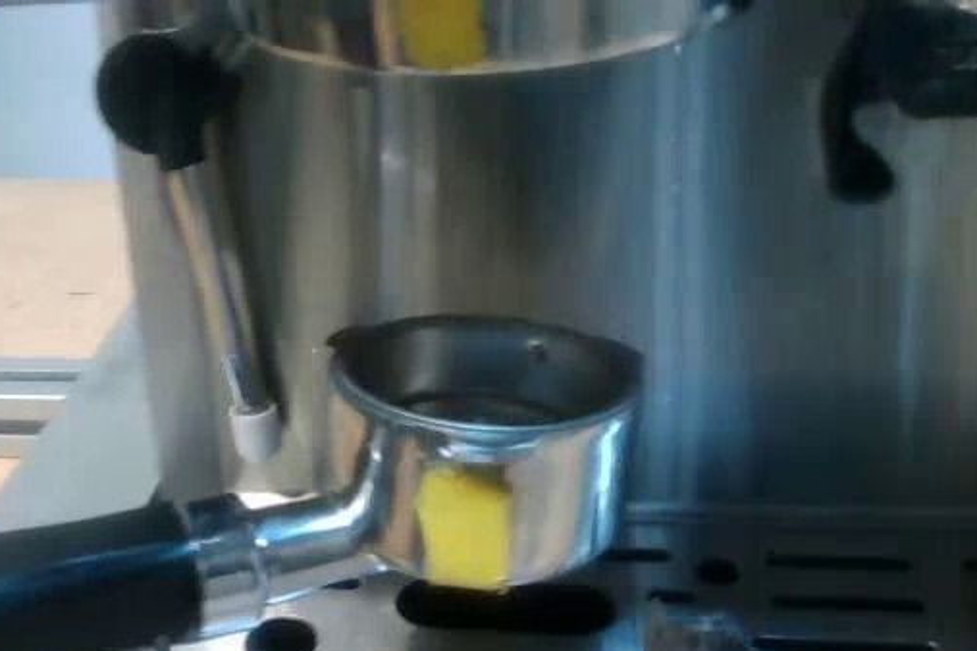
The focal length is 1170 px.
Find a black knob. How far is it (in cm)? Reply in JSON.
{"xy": [153, 93], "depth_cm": 27.0}
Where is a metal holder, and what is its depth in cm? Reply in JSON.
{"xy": [490, 463], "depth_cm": 22.4}
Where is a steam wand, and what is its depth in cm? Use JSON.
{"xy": [216, 291], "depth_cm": 30.7}
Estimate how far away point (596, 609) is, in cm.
30.1
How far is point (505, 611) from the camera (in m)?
0.30
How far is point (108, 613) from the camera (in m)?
0.22
